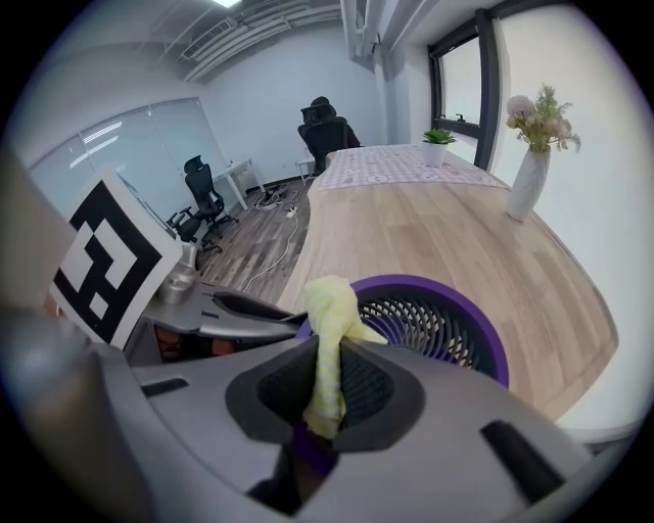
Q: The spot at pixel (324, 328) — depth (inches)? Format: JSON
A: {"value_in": 4.0}
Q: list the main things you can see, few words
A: yellow cloth, purple basket, table, tablecloth, potted plant, flower vase, office chairs, black-and-white marker, window
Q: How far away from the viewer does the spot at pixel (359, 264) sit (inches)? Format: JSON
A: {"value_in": 10.1}
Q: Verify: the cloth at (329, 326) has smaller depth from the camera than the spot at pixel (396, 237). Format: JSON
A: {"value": true}
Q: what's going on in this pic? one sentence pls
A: A gripper holds a yellow cloth by a purple basket on a wooden table, with a vase of flowers and a potted plant further along and office chairs in the background.
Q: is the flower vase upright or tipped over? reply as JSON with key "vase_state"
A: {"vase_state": "upright"}
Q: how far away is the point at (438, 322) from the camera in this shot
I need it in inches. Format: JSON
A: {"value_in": 4.4}
